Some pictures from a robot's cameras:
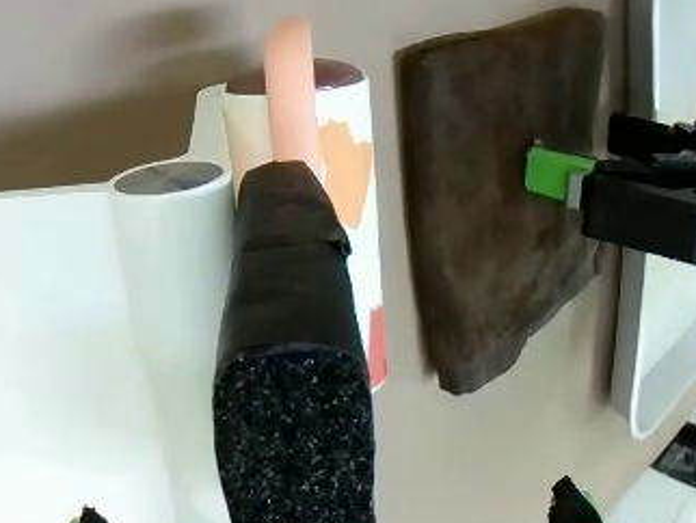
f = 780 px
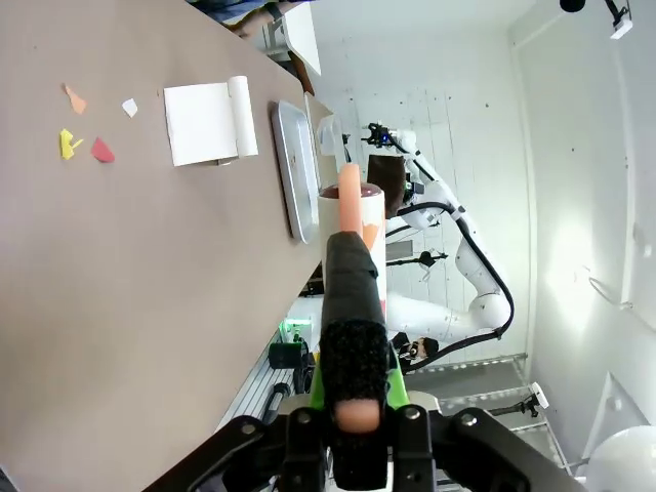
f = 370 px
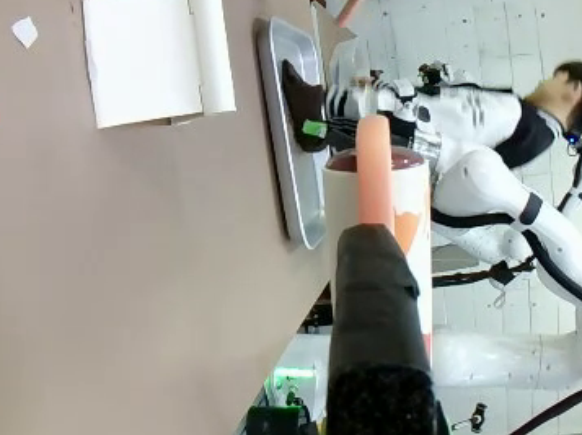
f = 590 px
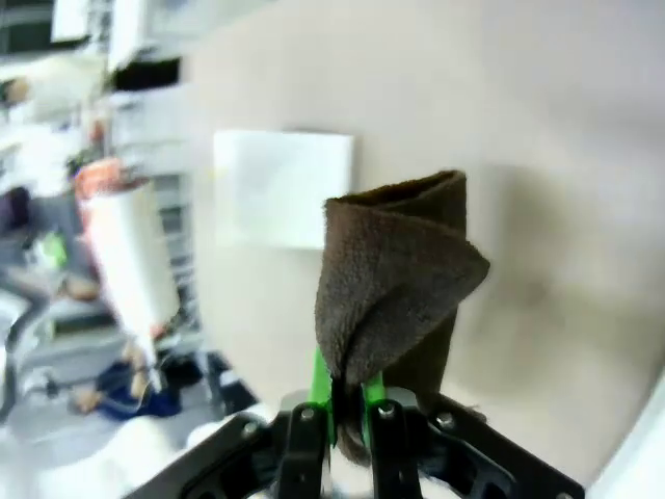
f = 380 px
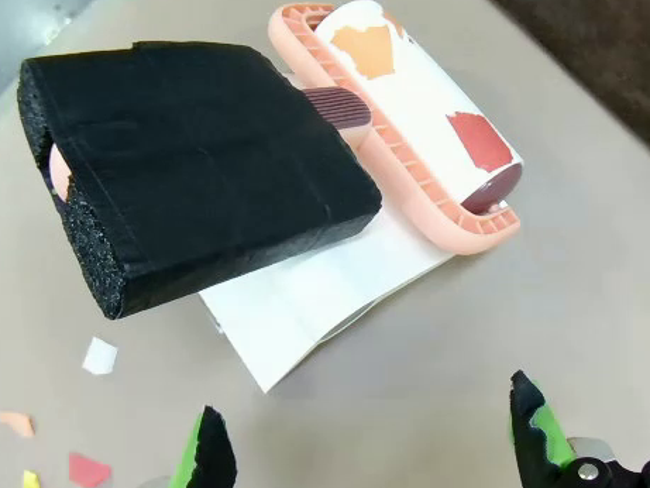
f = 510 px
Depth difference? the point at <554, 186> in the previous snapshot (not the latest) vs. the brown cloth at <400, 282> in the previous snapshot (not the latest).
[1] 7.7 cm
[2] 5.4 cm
1
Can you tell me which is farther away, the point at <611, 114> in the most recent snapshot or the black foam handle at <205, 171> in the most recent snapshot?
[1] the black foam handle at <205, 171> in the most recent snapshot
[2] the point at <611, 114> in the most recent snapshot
2
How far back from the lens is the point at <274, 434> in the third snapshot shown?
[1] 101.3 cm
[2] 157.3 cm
1
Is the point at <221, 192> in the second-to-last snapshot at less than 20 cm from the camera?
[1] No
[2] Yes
1
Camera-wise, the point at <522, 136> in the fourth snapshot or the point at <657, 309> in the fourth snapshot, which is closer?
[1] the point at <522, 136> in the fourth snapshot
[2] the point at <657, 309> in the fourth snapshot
2
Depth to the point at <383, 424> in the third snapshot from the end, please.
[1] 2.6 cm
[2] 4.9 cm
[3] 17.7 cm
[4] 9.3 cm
4
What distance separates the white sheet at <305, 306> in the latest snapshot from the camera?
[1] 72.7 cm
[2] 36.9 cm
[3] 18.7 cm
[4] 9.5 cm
3
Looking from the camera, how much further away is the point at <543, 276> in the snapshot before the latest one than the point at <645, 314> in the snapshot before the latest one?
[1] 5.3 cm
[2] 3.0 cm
1
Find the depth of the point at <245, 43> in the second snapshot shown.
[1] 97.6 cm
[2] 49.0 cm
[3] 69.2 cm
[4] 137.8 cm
3
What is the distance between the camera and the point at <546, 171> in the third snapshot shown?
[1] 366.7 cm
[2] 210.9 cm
1
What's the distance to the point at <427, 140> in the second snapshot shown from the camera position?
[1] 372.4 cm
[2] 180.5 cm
1
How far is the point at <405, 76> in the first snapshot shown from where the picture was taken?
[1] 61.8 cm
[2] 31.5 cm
2
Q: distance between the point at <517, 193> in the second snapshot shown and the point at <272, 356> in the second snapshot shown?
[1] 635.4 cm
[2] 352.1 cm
2
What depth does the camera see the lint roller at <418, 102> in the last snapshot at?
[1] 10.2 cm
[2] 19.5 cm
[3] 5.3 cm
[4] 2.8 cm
2
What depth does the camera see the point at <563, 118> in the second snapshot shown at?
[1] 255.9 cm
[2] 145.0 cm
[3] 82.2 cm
1
